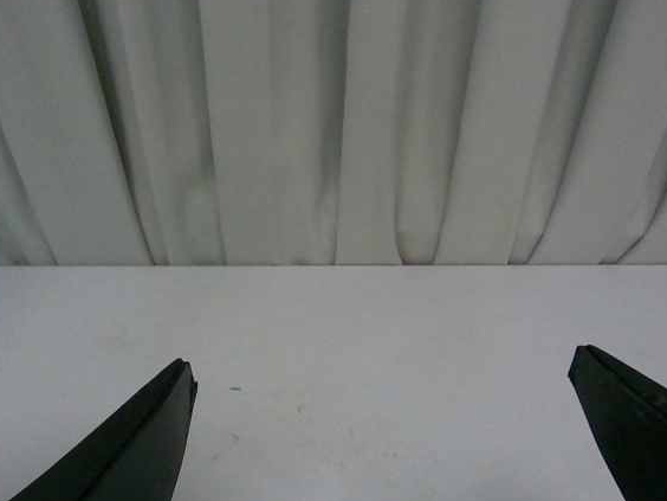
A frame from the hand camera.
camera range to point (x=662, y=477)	7.7 centimeters
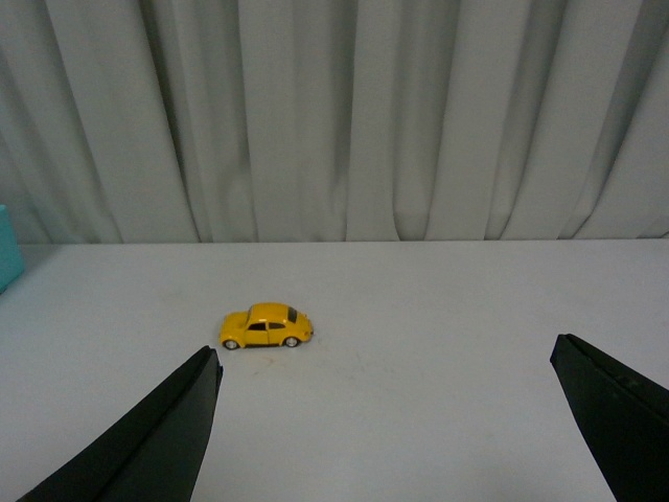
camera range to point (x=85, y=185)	60.5 centimeters
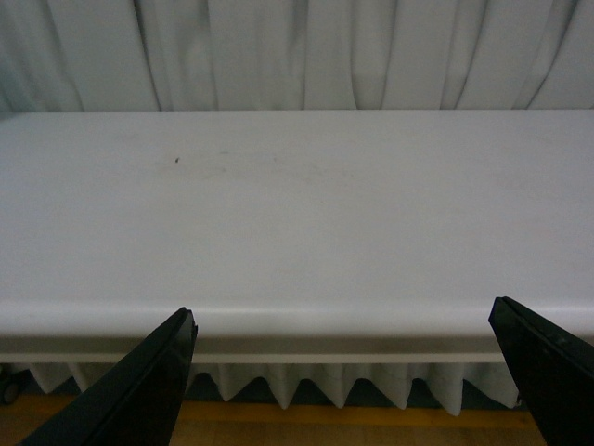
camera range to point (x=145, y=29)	55.2 centimeters
